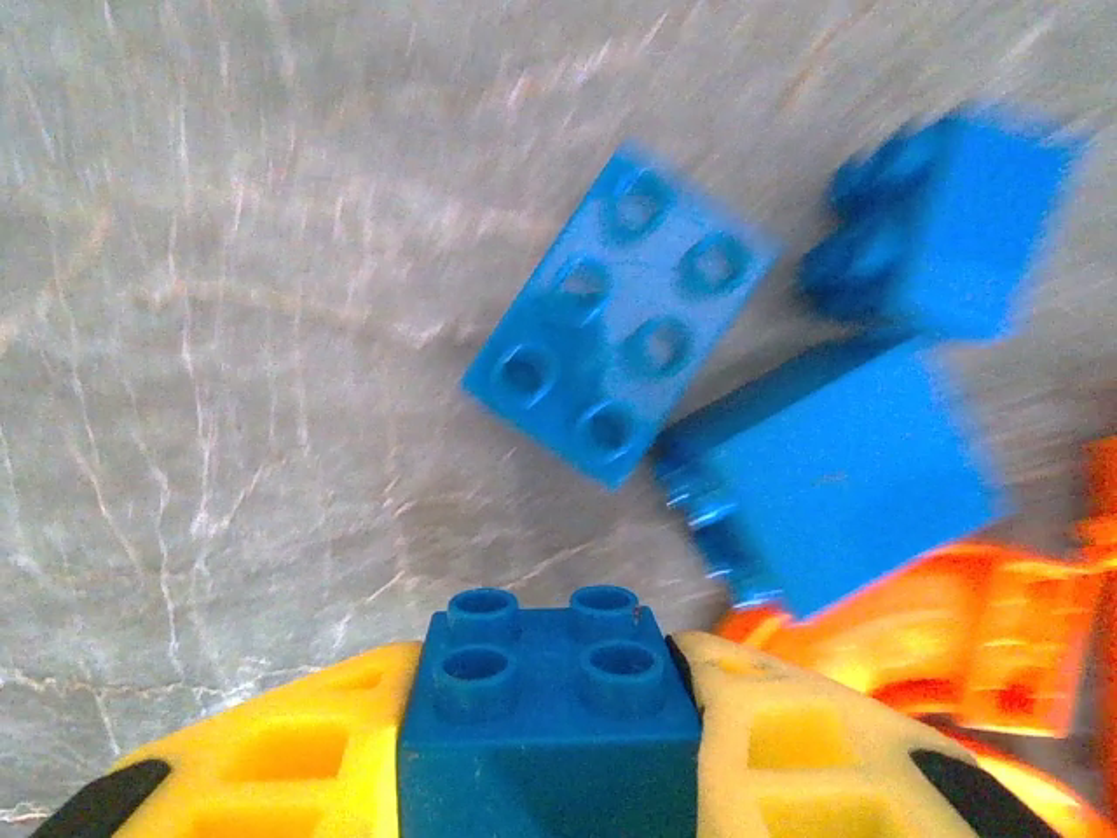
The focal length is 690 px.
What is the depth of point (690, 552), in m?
0.137
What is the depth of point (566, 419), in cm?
11.2
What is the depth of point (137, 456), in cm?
12.9
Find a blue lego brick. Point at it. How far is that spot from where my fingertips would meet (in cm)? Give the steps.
Where the fingertips would meet: at (558, 674), depth ≈ 9.4 cm
Blue lego brick: at (650, 271), depth ≈ 11.1 cm
Forward = object depth − fingertip depth = 11.1 − 9.4 = 1.7 cm
Right of the fingertips ≈ 1.5 cm
Down from the fingertips ≈ -5.9 cm
Straight-line distance = √(forward² + right² + down²) = √(1.7² + 1.5² + (-5.9)²) = 6.3 cm
